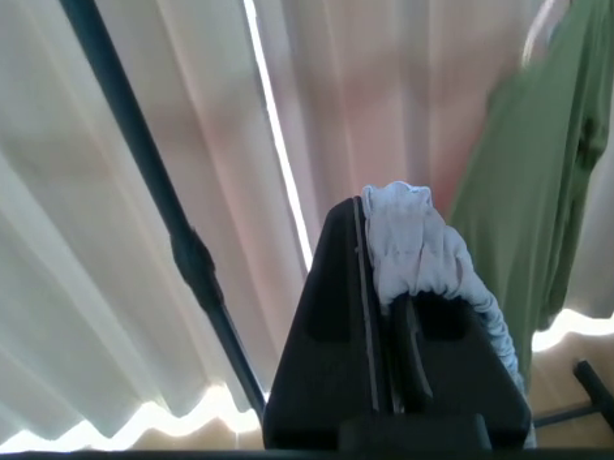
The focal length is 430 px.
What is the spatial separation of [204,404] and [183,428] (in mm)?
73

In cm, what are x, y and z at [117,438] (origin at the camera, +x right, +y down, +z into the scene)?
(-48.6, 54.0, 112.3)

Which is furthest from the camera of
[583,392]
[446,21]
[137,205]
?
[583,392]

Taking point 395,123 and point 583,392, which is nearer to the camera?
point 395,123

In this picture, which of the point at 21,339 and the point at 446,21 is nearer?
the point at 446,21

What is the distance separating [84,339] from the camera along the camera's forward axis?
86.0 centimetres

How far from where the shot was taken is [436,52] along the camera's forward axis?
1.789 ft

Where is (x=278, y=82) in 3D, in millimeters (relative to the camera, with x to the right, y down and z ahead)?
(-35, -189, 545)

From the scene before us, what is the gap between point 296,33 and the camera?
1.671 ft

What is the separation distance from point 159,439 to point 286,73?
1.002 metres

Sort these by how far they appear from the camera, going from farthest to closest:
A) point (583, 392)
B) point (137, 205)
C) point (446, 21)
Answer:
point (583, 392) → point (137, 205) → point (446, 21)

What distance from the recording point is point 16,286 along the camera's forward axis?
74.1cm

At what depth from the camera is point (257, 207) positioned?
0.672 metres

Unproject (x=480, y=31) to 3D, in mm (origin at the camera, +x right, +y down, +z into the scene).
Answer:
(226, -258, 533)

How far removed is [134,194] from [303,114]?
0.930 ft

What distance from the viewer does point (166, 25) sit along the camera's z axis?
1.618 feet

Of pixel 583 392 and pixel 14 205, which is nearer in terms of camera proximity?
pixel 14 205

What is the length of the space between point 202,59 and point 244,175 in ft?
0.561

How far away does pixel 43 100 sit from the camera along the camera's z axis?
21.38 inches

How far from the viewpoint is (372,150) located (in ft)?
2.058

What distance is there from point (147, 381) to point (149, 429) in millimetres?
236

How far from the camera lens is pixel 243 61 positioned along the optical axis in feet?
1.714

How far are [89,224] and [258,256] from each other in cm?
26.5
